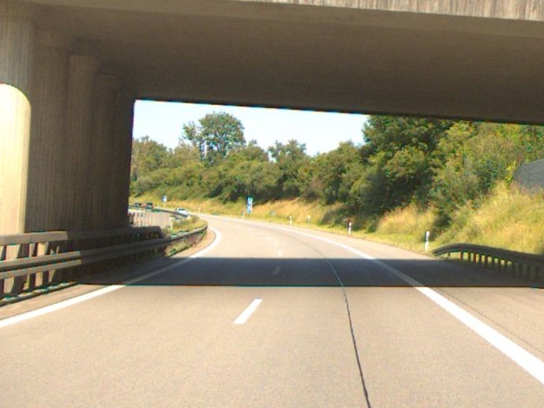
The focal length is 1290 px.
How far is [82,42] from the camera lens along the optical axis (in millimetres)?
30958

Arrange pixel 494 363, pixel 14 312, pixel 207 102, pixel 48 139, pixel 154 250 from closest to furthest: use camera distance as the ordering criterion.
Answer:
pixel 494 363 < pixel 14 312 < pixel 48 139 < pixel 207 102 < pixel 154 250

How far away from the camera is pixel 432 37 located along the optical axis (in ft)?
87.3

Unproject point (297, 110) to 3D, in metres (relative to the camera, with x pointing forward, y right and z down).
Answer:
(43.66, 0.87, -2.99)

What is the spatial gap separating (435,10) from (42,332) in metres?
9.75

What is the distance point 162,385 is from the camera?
12.4m

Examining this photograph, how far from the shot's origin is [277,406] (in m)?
11.0

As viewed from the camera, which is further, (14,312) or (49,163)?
(49,163)

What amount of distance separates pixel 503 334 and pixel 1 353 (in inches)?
263

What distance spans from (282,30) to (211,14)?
6.70 ft

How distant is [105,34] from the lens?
29.4 m

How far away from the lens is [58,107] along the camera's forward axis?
98.4ft

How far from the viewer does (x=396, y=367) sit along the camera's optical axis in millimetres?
13789

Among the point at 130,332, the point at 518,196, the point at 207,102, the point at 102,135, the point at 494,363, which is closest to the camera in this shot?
the point at 494,363

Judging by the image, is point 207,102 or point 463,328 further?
point 207,102

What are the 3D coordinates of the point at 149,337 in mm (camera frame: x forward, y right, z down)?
(17486, -1625, 1700)

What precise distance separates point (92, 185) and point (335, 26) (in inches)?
515

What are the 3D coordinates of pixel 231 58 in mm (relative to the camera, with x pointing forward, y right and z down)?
(31872, -973, -3389)

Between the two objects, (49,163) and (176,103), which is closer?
(49,163)

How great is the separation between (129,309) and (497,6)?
338 inches

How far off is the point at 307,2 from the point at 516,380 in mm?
12655

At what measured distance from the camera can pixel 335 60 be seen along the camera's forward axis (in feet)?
102

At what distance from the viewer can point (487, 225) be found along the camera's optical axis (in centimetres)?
6879
